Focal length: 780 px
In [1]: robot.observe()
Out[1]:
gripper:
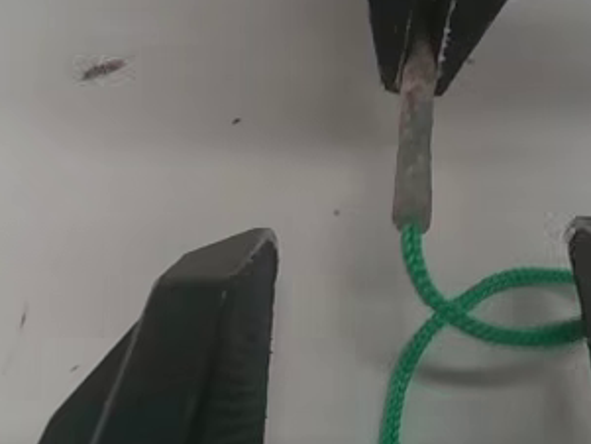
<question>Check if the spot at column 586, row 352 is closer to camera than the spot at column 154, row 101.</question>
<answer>yes</answer>
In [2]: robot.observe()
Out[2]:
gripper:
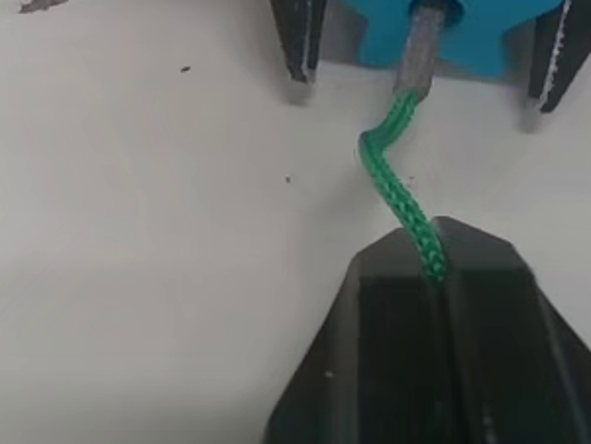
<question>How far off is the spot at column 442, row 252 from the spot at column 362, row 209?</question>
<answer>2.0 cm</answer>
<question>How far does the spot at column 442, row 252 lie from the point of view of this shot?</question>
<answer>8.6 cm</answer>
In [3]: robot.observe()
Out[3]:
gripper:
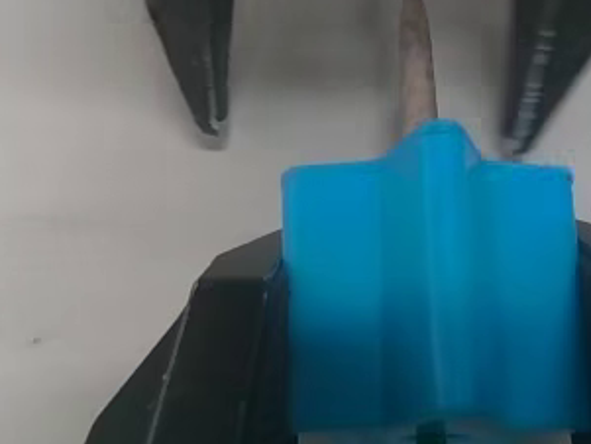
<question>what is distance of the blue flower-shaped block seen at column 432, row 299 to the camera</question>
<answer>7.3 cm</answer>
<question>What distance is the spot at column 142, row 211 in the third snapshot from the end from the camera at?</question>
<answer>12.2 cm</answer>
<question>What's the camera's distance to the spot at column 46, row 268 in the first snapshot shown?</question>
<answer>11.8 cm</answer>
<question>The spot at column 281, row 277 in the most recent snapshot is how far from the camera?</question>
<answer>8.0 cm</answer>
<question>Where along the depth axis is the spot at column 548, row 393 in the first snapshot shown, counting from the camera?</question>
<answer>10.5 cm</answer>
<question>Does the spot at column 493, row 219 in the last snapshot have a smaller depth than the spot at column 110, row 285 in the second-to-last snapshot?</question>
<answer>yes</answer>
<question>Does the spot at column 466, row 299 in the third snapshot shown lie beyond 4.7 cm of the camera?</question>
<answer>yes</answer>
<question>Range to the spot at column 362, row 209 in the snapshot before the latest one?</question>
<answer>10.4 cm</answer>
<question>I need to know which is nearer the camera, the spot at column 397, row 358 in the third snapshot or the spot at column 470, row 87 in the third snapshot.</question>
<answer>the spot at column 397, row 358 in the third snapshot</answer>
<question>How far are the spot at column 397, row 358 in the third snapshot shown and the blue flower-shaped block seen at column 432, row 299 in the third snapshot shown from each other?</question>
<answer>0.7 cm</answer>
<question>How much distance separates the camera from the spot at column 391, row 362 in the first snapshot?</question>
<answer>10.8 cm</answer>
